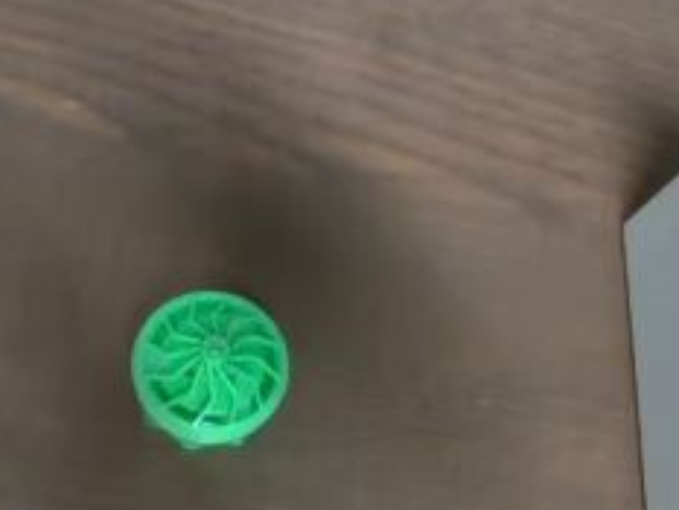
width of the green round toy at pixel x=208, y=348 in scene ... 51 millimetres
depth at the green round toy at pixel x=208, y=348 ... 309 millimetres
